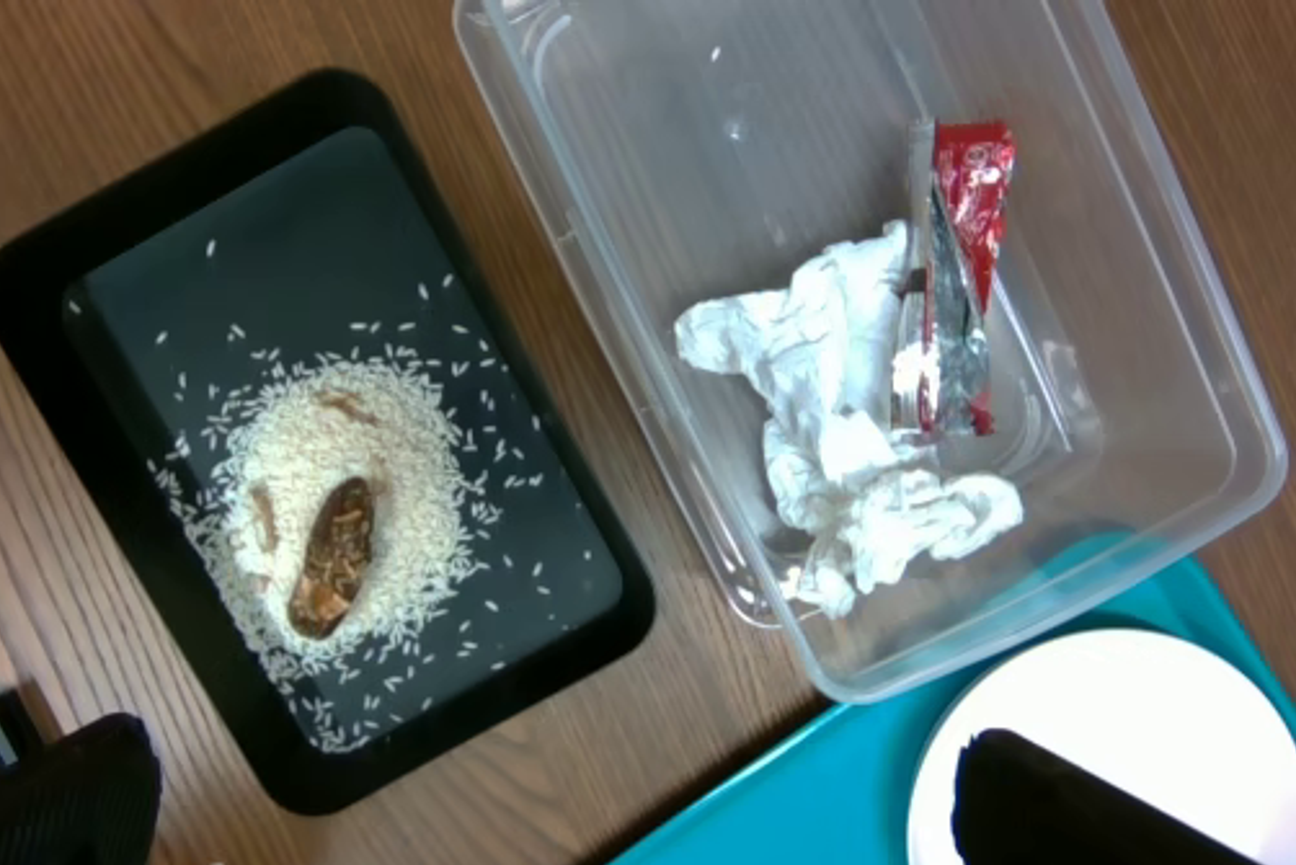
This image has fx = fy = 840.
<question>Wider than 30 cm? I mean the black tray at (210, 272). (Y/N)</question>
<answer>N</answer>
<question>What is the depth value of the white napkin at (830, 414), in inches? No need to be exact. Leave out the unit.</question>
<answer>13</answer>
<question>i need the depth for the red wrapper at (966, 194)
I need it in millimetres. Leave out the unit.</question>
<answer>335</answer>
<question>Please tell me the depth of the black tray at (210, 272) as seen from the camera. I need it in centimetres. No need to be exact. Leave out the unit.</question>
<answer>37</answer>
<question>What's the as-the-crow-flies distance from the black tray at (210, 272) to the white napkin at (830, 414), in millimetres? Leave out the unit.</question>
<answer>273</answer>
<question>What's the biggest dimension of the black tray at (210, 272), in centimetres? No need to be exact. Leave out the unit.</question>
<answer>28</answer>
